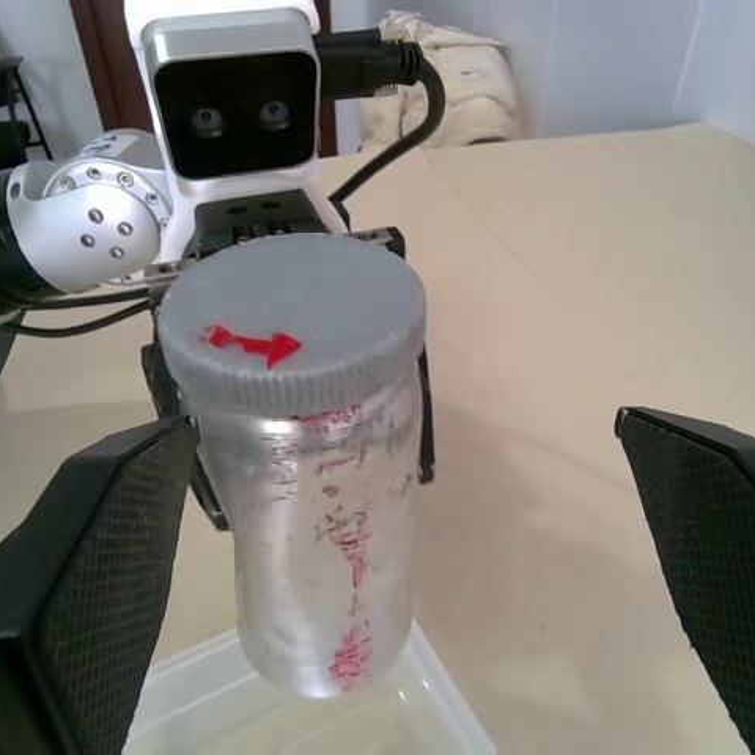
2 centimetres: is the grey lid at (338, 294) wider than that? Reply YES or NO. YES
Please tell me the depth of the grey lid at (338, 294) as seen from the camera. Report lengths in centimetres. 10.9 centimetres
